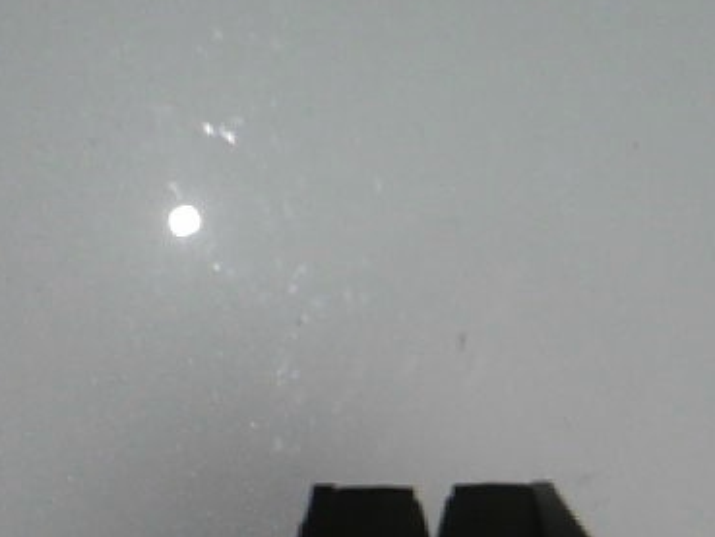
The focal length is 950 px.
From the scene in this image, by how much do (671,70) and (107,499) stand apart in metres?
0.266

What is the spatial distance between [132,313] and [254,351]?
0.153 feet

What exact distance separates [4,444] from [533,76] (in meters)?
0.238

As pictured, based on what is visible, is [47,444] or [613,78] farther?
[613,78]

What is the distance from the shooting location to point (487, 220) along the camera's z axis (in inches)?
13.87

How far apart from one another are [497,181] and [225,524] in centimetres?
15.9

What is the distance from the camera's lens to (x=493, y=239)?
34.9cm

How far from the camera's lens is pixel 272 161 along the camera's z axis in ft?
1.215

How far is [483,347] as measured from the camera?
32.9cm

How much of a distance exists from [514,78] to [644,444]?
15.6 cm

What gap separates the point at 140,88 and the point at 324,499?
0.308 m

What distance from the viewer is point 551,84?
1.246 feet

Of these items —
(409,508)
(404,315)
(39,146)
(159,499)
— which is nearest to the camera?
(409,508)

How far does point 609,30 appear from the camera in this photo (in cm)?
39.1

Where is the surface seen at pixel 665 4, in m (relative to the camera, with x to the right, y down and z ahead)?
(0.128, -0.110, 0.396)

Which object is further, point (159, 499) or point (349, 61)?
point (349, 61)

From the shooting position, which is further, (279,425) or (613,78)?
(613,78)

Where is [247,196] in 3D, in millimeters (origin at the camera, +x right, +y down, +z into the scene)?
(-41, -27, 364)

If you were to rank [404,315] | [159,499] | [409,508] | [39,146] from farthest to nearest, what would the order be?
[39,146], [404,315], [159,499], [409,508]

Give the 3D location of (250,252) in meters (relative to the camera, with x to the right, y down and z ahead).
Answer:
(-0.039, -0.006, 0.352)

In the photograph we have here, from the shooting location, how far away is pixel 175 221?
1.181 feet

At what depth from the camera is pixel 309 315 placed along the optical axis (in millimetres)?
339

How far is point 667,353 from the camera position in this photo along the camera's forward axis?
0.324 metres
